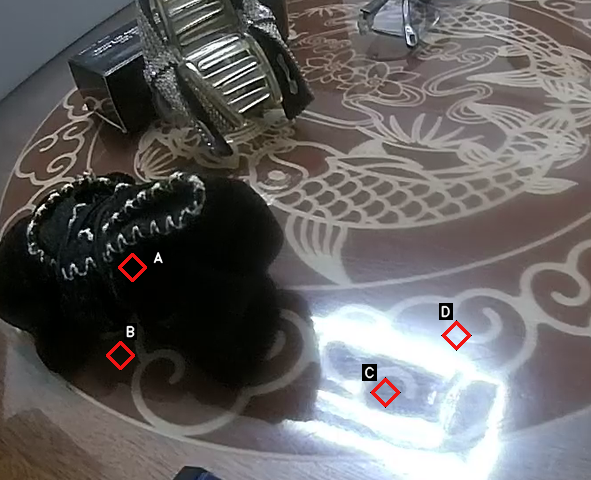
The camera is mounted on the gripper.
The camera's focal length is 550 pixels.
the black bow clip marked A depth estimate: 13.7 cm
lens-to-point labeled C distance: 13.1 cm
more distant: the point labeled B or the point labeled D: the point labeled B
